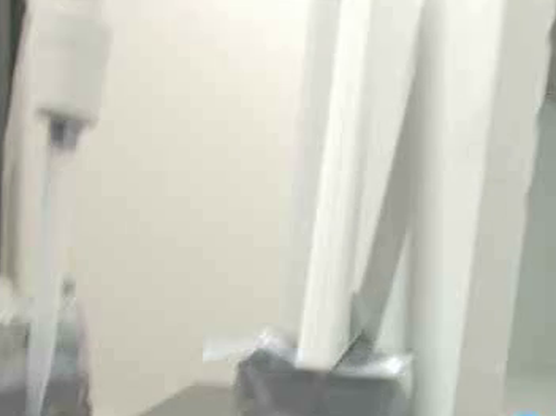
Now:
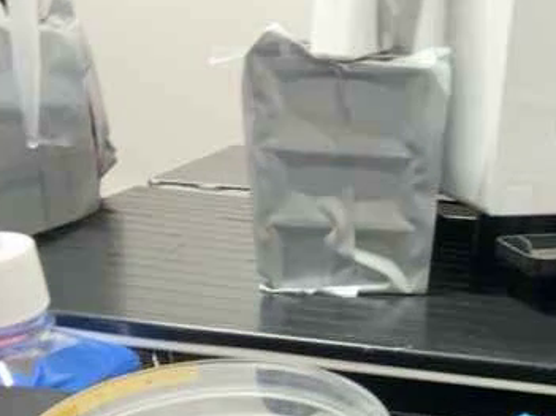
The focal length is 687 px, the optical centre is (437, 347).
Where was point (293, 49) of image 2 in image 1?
[281, 362]
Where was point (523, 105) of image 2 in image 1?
[472, 402]
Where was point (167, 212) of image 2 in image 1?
out of view
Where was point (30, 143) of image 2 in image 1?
out of view
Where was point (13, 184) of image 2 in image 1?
out of view
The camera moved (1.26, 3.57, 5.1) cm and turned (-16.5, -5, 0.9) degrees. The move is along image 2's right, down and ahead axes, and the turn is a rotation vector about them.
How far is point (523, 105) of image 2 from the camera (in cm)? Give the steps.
Match in image 1: (472, 402)
Lens distortion: small
Without the rotation = (472, 402) rotated by (16.5, 5, -0.9) degrees = (533, 200)
Parallax in y = 200 - 105 = 95 px
Pixels from centre = 200 - 347 = -147 px
Depth = (focal length * move down - pixels from centre * move ahead) / parallax = (687 * 3.57 - (-147) * 5.1) / 95 = (2452.59 - (-749.7)) / 95 = 3202.29 / 95 = 33.7 cm
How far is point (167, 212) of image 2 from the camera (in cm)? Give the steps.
Match in image 1: out of view, so can't triangulate
Depth by eye ~ 49.2 cm
